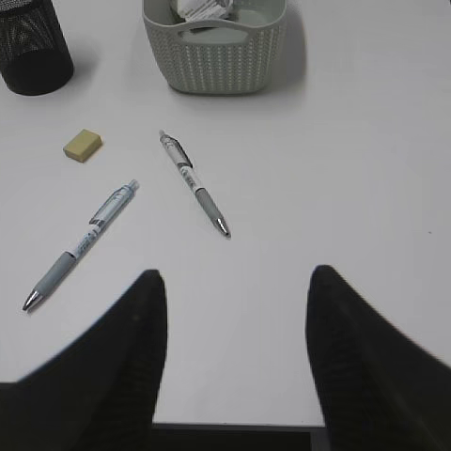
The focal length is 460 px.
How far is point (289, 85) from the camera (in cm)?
52.6
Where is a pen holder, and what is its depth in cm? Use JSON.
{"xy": [21, 32], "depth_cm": 46.5}
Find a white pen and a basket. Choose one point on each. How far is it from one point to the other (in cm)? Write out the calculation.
White pen: pixel (171, 145), depth ≈ 46.0 cm
Basket: pixel (217, 55), depth ≈ 46.3 cm
Gap in the image plane ≈ 10.1 cm
Depth gap = 46.3 − 46.0 = 0.3 cm
Distance = √(gap in the image plane² + depth gap²) = √(10.1² + 0.3²) = 10.1 cm
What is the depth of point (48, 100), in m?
0.512
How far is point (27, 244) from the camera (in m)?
0.397
